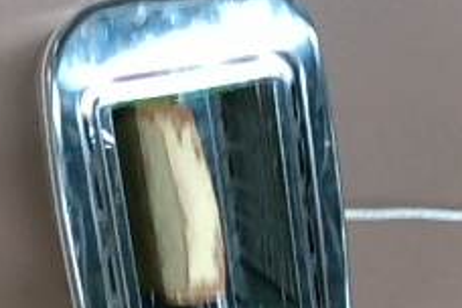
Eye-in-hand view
Prompt: teleop here, will the bread fit between the pads at 89 millimeters open? (yes/no)
Response: Yes

Prompt: Tell me the distance from the camera to the bread.
Response: 422 millimeters

Prompt: how long the bread in real life
Response: 109 millimeters

